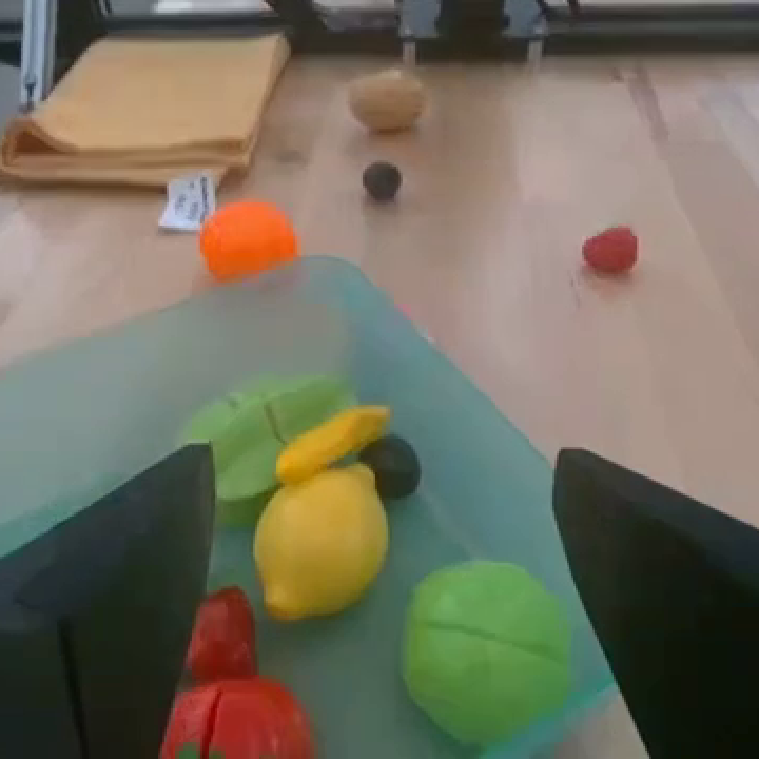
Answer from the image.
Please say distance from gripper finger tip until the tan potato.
About 42.9 cm
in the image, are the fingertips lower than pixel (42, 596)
No
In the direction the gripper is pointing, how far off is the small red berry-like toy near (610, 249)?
About 26.2 cm
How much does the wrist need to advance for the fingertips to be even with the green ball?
About 5.1 cm
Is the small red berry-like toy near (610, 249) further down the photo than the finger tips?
No
